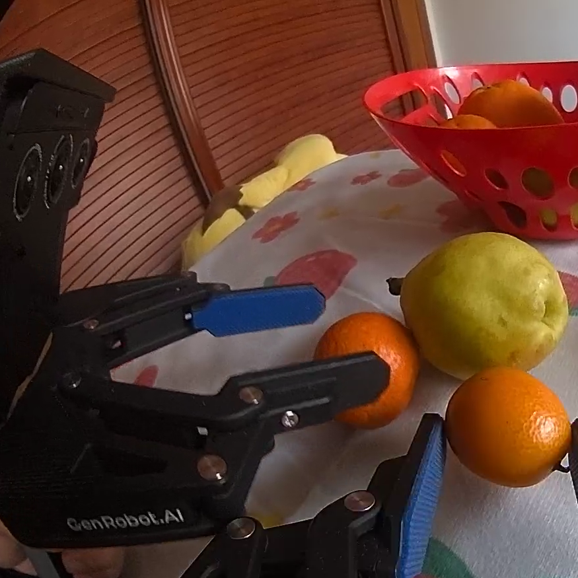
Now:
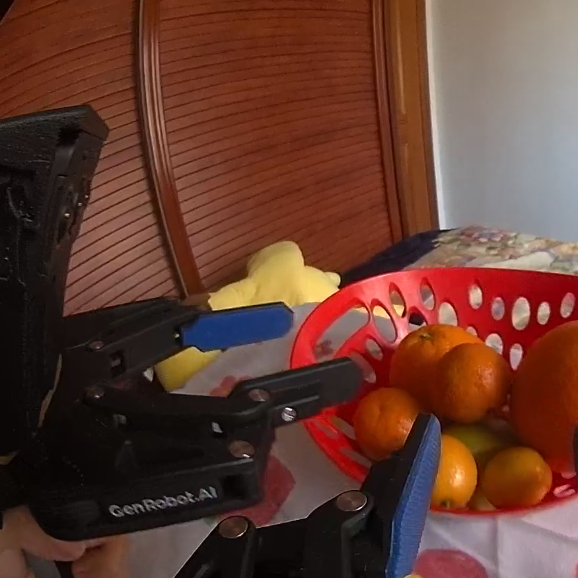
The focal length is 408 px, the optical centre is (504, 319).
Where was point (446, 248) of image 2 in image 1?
hidden
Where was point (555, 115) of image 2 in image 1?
[556, 19]
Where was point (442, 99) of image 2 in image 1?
[440, 18]
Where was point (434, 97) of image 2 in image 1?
[432, 17]
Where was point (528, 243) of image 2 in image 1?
hidden
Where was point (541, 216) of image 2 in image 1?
hidden
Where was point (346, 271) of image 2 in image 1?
hidden
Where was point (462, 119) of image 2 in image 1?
[462, 34]
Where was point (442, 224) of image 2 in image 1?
hidden
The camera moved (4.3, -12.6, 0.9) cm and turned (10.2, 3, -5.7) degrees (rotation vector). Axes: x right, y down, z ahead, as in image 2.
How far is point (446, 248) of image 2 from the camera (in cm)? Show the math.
In image 1: hidden, so can't triangulate
Depth ≈ 125.4 cm
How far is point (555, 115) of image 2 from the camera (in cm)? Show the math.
In image 1: (556, 19)
Lens distortion: too large to triangulate
Depth ≈ 180.6 cm
